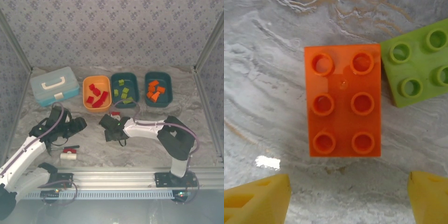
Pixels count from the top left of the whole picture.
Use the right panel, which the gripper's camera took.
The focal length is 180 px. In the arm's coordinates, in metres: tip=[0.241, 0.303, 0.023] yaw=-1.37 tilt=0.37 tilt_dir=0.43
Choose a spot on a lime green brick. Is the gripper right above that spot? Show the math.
Lime green brick: at (440, 53)
Where the gripper would land: (350, 175)
Gap right in the picture ~ 0.043 m
Gap up in the picture ~ 0.062 m
Picture right, in the arm's axes = (cos(yaw), sin(yaw)) = (cos(-1.37), sin(-1.37)) = (0.199, -0.980)
Picture up, in the arm's axes = (-sin(yaw), cos(yaw)) = (0.980, 0.199)
Move = gap right * picture right + gap up * picture up = 0.043 * (0.199, -0.980) + 0.062 * (0.980, 0.199) = (0.069, -0.030) m
Goal = tip + move = (0.241, 0.303) + (0.069, -0.030) = (0.310, 0.273) m
Distance to move = sqrt(0.069**2 + (-0.030)**2) = 0.075 m
Lined up (within 0.02 m)? 0.075 >= 0.02, so no
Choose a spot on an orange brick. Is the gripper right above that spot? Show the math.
Orange brick: at (342, 98)
Where the gripper would land: (350, 175)
Gap right in the picture ~ 0.000 m
Gap up in the picture ~ 0.043 m
Picture right, in the arm's axes = (cos(yaw), sin(yaw)) = (cos(-1.37), sin(-1.37)) = (0.199, -0.980)
Picture up, in the arm's axes = (-sin(yaw), cos(yaw)) = (0.980, 0.199)
Move = gap right * picture right + gap up * picture up = 0.000 * (0.199, -0.980) + 0.043 * (0.980, 0.199) = (0.042, 0.009) m
Goal = tip + move = (0.241, 0.303) + (0.042, 0.009) = (0.283, 0.312) m
Distance to move = sqrt(0.042**2 + 0.009**2) = 0.043 m
Lined up (within 0.02 m)? 0.043 >= 0.02, so no
